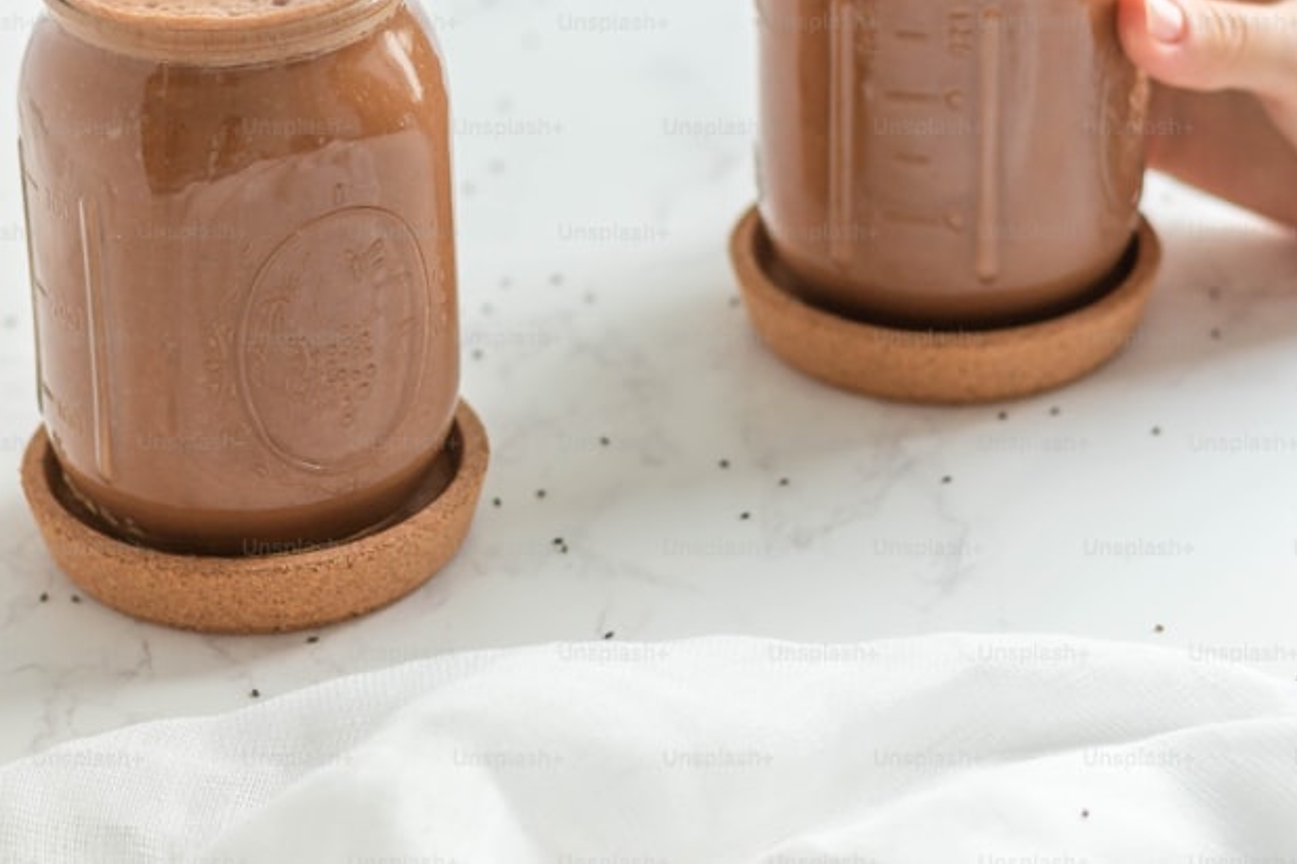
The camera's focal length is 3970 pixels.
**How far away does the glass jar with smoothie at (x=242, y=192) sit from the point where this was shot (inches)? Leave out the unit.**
27.8

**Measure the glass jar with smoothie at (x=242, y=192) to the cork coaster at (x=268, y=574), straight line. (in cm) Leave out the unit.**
8.3

